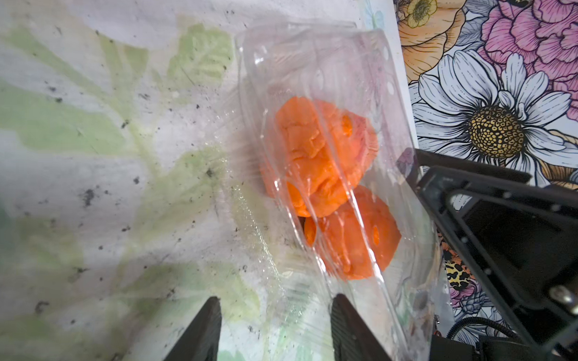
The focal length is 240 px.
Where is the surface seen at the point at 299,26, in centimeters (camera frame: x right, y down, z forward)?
(0.8, -11.8, 19.4)

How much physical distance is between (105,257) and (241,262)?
0.06 m

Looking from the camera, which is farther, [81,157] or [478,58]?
[478,58]

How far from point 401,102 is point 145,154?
421 mm

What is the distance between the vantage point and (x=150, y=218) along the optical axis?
0.316 ft

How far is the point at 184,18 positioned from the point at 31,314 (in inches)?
4.94

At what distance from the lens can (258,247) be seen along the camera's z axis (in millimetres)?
138

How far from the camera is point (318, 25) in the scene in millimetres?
219

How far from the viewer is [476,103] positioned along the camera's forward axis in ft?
1.64

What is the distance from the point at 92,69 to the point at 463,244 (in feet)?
0.58

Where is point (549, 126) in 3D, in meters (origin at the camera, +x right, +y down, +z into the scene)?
(0.470, -0.092, 0.448)

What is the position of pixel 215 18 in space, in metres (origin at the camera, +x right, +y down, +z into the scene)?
(-0.041, -0.085, 0.129)

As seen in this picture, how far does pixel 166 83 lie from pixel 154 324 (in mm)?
97

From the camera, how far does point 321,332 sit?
0.18 meters

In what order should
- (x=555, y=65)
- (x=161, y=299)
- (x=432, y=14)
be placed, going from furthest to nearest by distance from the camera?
(x=432, y=14)
(x=555, y=65)
(x=161, y=299)

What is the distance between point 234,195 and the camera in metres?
0.13

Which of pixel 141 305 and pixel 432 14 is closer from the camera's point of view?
pixel 141 305

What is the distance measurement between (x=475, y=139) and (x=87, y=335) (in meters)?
0.64

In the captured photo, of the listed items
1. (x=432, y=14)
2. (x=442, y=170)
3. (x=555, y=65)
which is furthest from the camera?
(x=432, y=14)

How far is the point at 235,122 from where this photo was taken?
0.13 m

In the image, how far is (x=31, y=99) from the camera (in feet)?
0.24

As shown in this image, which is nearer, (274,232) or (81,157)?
(81,157)

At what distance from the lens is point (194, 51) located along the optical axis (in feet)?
0.39
